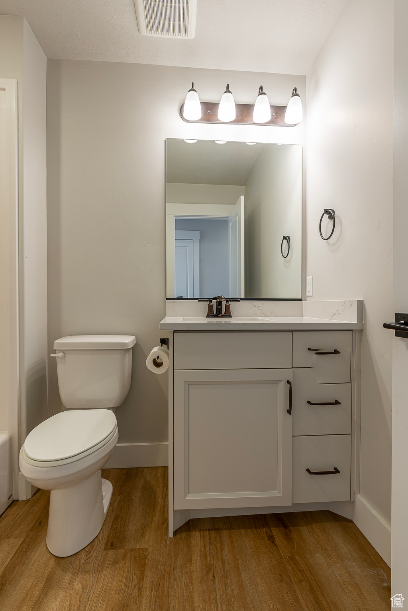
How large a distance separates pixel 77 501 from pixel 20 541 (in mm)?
323

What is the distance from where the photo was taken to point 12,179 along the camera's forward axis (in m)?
1.53

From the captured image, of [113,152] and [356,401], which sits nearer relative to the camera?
[356,401]

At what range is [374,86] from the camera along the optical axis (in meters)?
1.23

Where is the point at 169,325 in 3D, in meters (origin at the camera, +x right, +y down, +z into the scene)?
(-0.14, 0.08, 1.26)

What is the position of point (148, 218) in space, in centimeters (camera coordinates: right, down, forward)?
(-33, -53, 186)

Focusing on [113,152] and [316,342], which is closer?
[316,342]

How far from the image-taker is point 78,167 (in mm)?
1824

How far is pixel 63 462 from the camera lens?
3.56ft

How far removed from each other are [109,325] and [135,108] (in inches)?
51.2

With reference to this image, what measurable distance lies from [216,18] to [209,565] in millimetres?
2441

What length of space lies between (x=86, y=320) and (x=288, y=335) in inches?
46.5

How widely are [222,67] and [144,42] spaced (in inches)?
18.6

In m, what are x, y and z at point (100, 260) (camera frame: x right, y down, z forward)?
(-0.62, -0.27, 1.85)

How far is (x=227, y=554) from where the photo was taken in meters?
1.20

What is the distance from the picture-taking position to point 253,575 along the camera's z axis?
43.5 inches

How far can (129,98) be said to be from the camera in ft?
6.02

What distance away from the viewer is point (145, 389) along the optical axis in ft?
6.19

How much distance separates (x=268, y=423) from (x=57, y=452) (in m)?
0.83

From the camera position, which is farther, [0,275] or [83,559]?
[0,275]

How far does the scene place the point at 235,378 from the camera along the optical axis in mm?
1296
